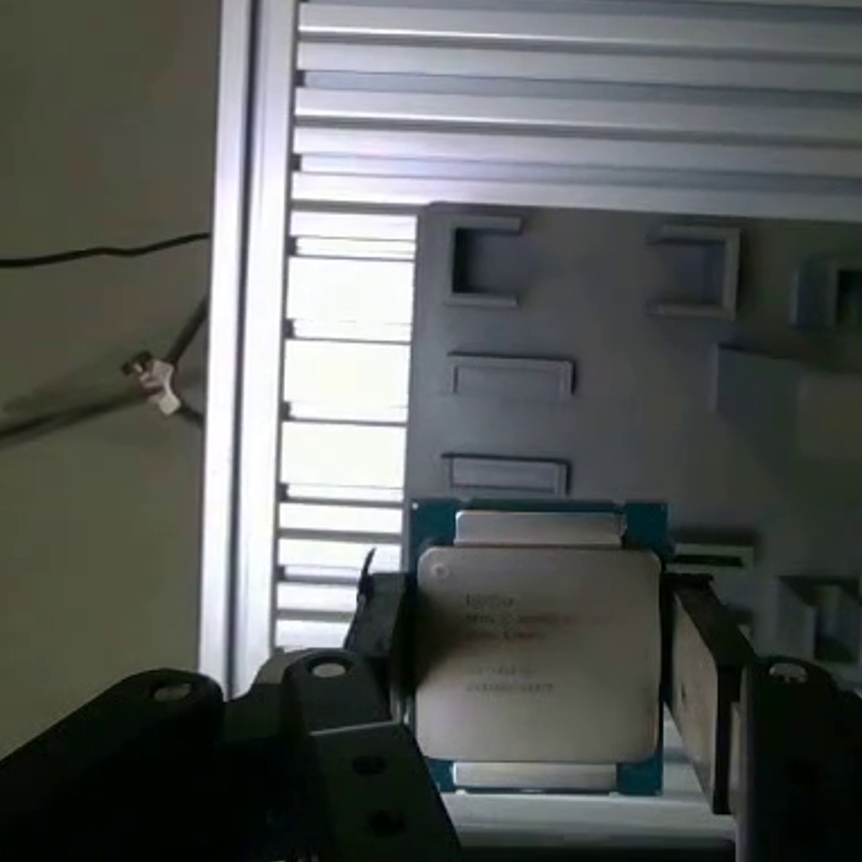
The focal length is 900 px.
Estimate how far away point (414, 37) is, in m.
0.42
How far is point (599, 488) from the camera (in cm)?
42.0
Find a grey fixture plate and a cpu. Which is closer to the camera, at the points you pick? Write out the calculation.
Grey fixture plate: at (646, 368), depth ≈ 41.6 cm
Cpu: at (538, 648), depth ≈ 15.6 cm
Compare the depths: 15.6 < 41.6
Closer to the camera: cpu
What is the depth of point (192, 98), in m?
1.24
